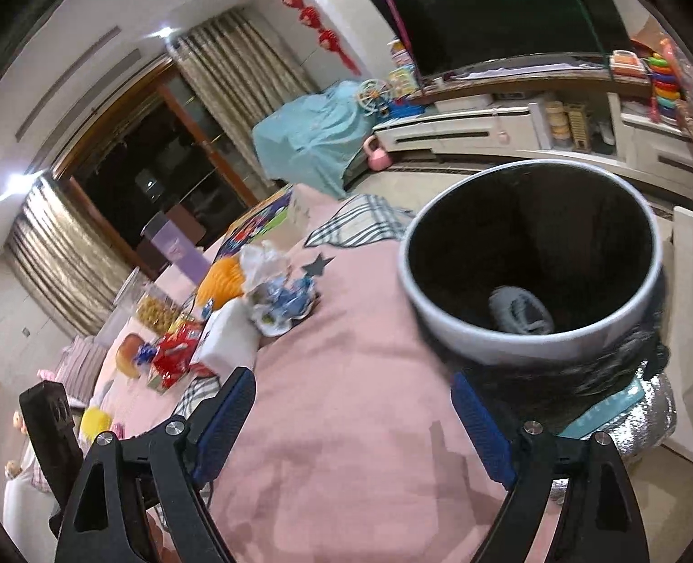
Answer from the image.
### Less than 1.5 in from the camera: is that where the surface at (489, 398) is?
Nope

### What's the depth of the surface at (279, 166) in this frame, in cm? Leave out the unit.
215.2

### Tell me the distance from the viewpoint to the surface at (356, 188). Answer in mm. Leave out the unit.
1897

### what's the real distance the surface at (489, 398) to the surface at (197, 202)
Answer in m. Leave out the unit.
4.040

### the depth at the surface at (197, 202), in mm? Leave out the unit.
3339

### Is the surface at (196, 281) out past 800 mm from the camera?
Nope

